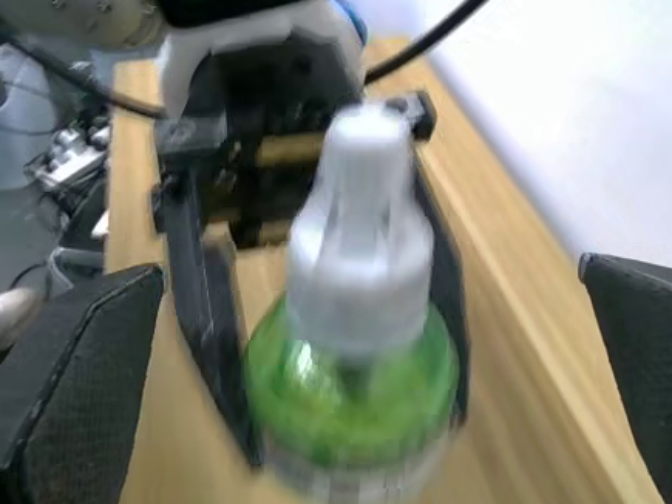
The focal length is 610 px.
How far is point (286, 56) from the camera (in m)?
0.161
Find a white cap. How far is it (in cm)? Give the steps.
Location: (360, 246)
Edge pixels: (359, 107), (359, 357)
Span in pixels = 357 - 107 = 250 px
Physical span ≈ 4.4 cm
Distance = focal length · physical span / span in pixels = 610 · 4.4 / 250 = 10.7 cm
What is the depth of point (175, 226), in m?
0.143
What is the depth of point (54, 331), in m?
0.073
